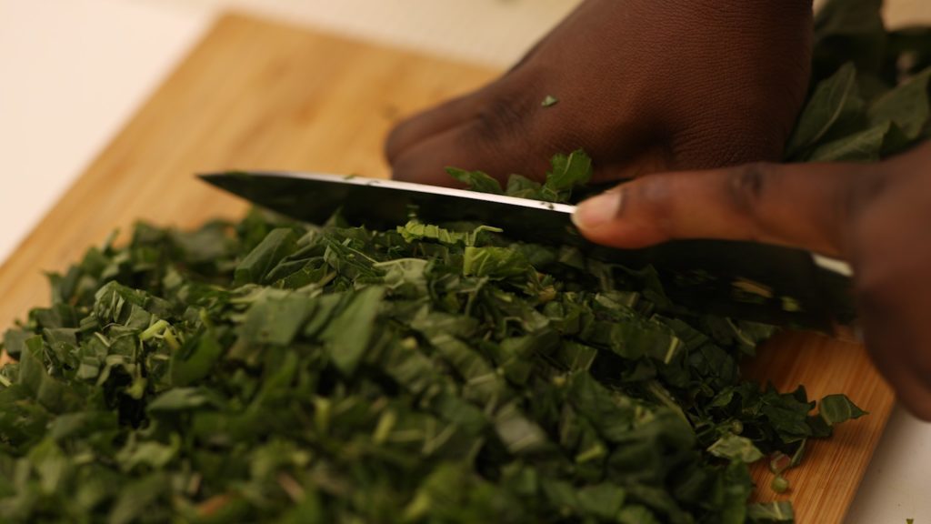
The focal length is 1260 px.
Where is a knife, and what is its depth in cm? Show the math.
Position in the image: (548, 223)
Endpoints: (204, 176), (851, 302)
Apparent size = sqrt((851 - 204)^2 + (302 - 176)^2) = 659 px
Actual size ≈ 17.5 cm
Distance = focal length * actual size / apparent size = 1260 * 17.5 / 659 = 33.5 cm
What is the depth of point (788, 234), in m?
0.294
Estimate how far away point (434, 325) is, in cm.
30.8
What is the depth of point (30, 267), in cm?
42.7
